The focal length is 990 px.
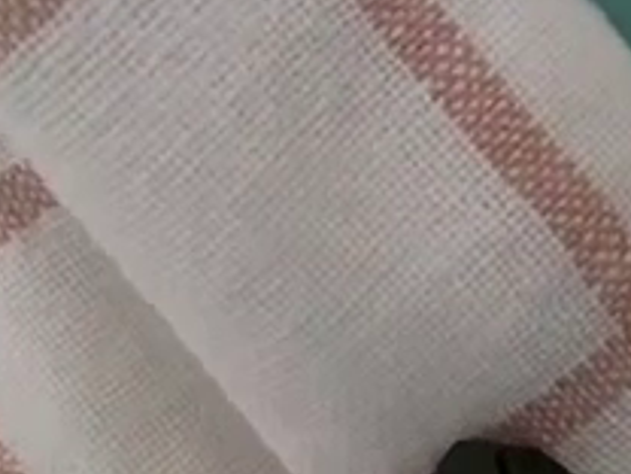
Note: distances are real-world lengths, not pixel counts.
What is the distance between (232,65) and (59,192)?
0.024 metres

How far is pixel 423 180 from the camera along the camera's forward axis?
0.103 meters

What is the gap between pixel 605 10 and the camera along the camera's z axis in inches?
4.00

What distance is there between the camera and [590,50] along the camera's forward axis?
0.101 m

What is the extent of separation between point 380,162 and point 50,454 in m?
0.053

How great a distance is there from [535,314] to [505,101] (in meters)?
0.022

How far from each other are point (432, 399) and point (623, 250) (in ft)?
0.085

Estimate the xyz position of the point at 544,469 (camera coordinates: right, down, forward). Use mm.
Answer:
(23, 23, 96)

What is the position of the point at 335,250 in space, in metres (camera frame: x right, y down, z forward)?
(0.002, 0.002, 0.106)

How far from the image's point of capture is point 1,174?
116mm

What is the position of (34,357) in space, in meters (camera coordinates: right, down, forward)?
(-0.033, 0.014, 0.118)

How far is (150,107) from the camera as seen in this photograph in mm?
107

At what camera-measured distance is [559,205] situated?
0.100m

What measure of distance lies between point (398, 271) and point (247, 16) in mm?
31

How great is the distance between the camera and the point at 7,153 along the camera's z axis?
0.115 meters

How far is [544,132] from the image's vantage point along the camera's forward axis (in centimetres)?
10.0

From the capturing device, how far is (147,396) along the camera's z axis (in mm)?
116

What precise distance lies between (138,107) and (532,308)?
47 mm
